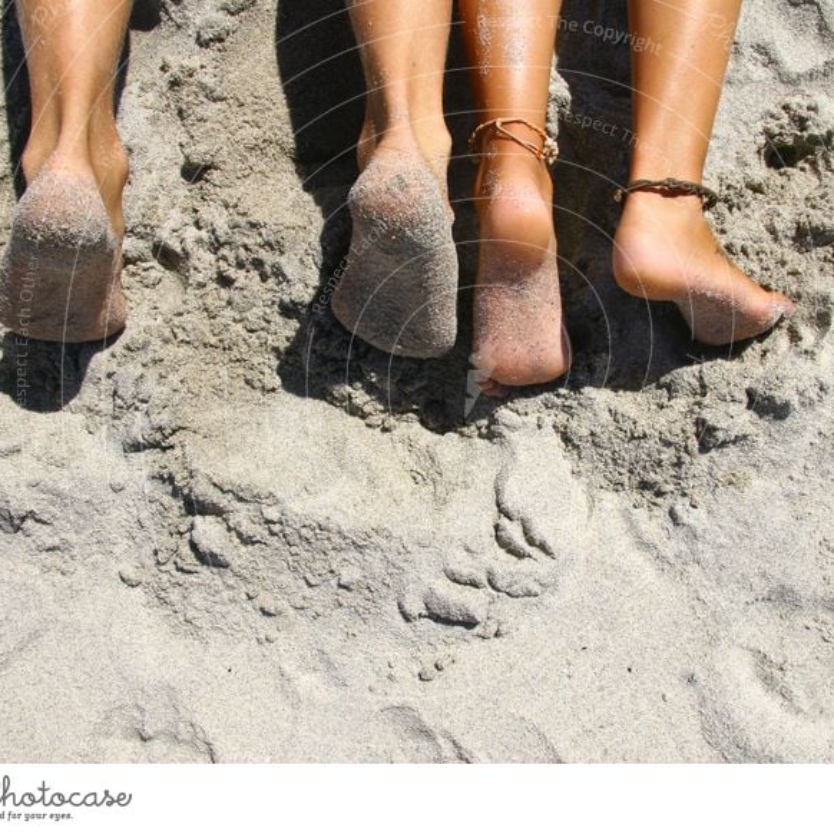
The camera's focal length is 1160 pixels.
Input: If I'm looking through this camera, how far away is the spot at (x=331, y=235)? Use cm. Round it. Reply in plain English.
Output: The estimated depth of the spot at (x=331, y=235) from the camera is 89 centimetres.
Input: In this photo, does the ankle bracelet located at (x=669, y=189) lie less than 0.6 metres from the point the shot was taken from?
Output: no
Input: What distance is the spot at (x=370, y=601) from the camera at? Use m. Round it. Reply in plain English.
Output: The camera sees the spot at (x=370, y=601) at a depth of 0.84 metres.
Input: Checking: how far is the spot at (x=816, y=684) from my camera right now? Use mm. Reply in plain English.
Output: Measured from the camera, the spot at (x=816, y=684) is 823 millimetres away.
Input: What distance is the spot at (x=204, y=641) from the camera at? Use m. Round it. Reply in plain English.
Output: The spot at (x=204, y=641) appears at a camera distance of 0.85 metres.
